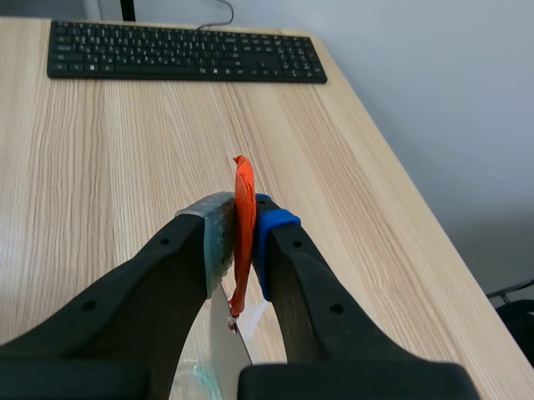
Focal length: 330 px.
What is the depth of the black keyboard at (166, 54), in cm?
49.8
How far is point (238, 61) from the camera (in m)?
0.520
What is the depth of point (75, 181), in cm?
35.5
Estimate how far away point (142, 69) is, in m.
0.463
